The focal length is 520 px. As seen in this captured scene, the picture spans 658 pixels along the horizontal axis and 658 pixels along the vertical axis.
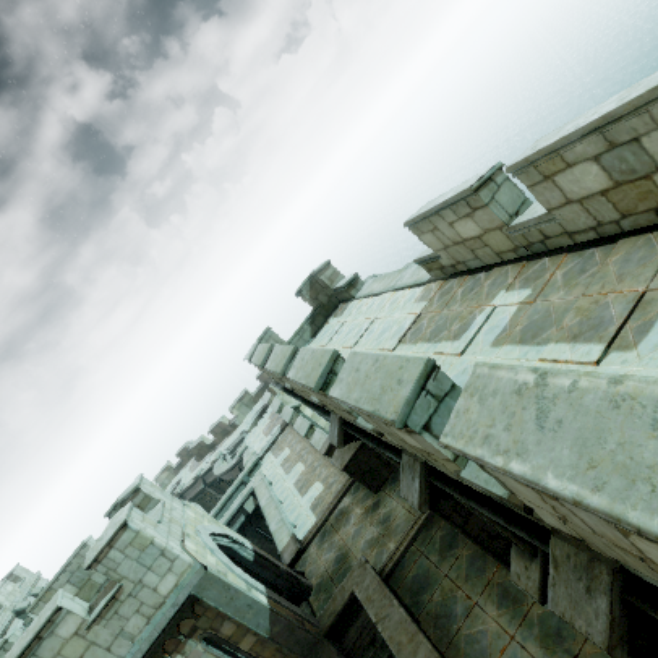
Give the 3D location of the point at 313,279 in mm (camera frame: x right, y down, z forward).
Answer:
(-434, -1579, 17123)

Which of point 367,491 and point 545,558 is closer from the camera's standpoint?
point 545,558

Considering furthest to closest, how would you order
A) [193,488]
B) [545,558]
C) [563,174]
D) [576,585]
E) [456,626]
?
1. [193,488]
2. [456,626]
3. [545,558]
4. [563,174]
5. [576,585]

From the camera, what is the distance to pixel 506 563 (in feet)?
32.5

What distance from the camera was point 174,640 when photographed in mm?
11857

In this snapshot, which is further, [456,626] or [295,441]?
[295,441]

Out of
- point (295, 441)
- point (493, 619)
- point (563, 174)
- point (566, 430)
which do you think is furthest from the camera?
point (295, 441)

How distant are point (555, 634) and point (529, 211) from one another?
22.9 ft

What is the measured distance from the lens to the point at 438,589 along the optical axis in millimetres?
11341

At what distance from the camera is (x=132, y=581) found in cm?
1149

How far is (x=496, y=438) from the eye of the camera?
9.44ft

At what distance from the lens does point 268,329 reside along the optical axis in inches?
659

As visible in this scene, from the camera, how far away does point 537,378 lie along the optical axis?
9.24 feet

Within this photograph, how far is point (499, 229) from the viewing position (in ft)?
24.4

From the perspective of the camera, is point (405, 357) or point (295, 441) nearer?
point (405, 357)

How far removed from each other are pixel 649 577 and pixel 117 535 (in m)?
11.2

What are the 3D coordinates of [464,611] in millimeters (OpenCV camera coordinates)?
(2822, 5860, 10262)

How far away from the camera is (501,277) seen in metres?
7.81

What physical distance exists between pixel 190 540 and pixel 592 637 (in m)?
11.4

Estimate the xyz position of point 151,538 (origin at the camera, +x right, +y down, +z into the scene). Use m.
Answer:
(-3.89, 4.68, 11.62)

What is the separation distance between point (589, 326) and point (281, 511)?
1870cm

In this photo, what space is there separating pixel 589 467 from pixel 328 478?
65.6ft

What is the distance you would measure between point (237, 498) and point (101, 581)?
1632cm
